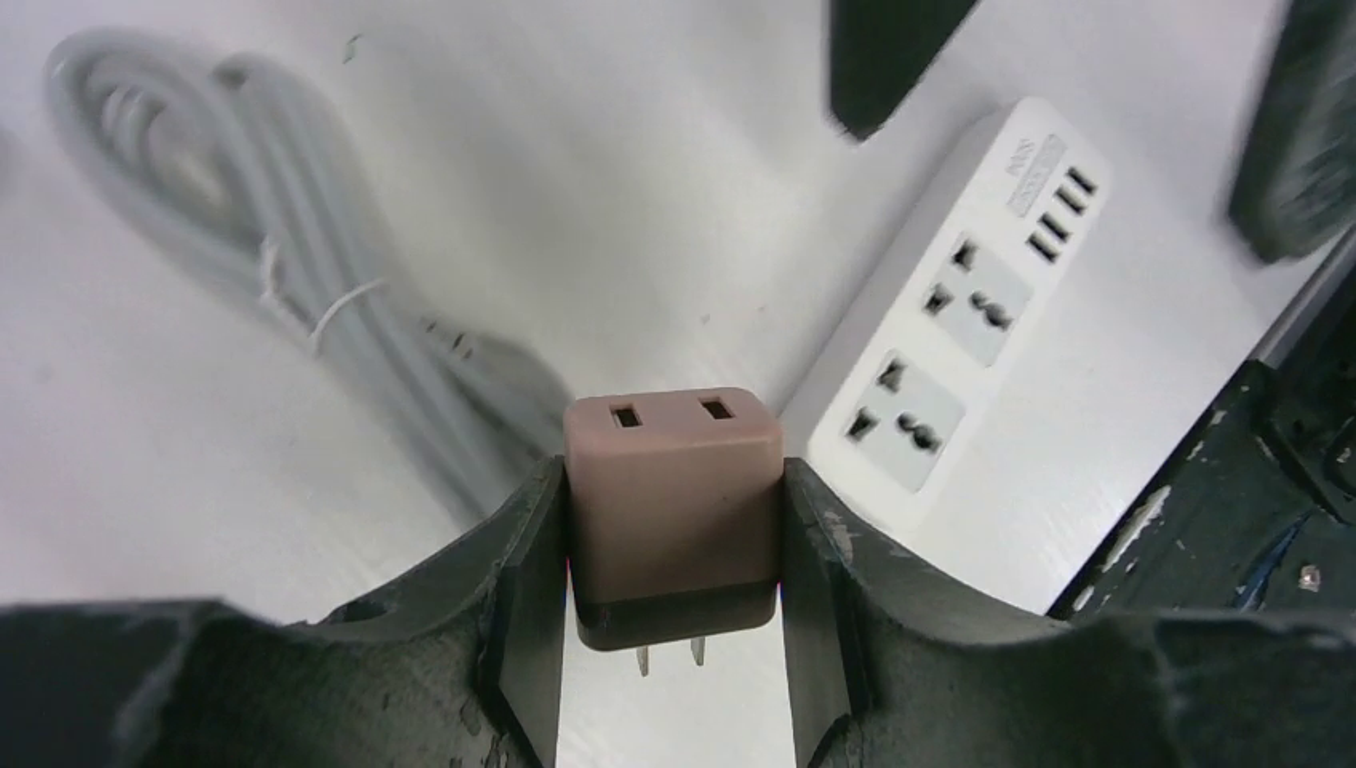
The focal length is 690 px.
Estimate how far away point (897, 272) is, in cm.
22.9
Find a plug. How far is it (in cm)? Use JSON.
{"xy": [670, 452], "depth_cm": 11.9}
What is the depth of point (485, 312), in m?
0.214
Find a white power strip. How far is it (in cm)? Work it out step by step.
Pixel: (883, 415)
Endpoints: (882, 264), (1019, 351)
Size in the image = sqrt((1019 - 882)^2 + (351 - 264)^2) = 162 px
True size ≈ 5.4 cm
Depth = focal length * true size / size in the image = 690 * 5.4 / 162 = 23.0 cm
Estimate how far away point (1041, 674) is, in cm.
4.3
